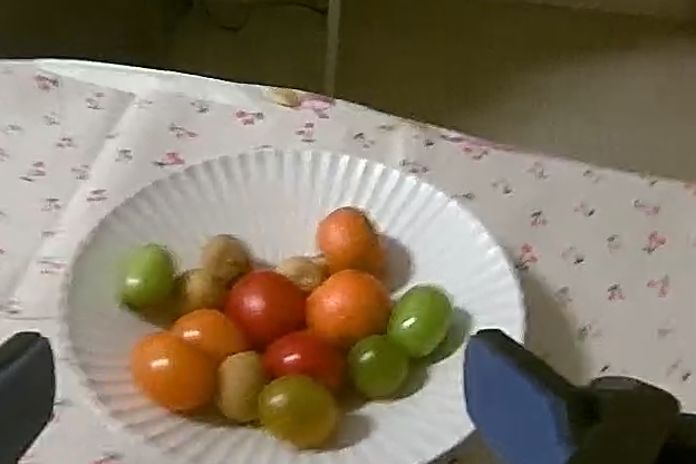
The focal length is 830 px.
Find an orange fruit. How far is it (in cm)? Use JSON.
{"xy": [349, 308], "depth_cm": 36.1}
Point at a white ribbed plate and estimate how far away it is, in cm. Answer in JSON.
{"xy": [268, 196], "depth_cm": 44.1}
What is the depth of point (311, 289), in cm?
39.1
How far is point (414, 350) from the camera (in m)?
0.35
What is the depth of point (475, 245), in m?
0.39
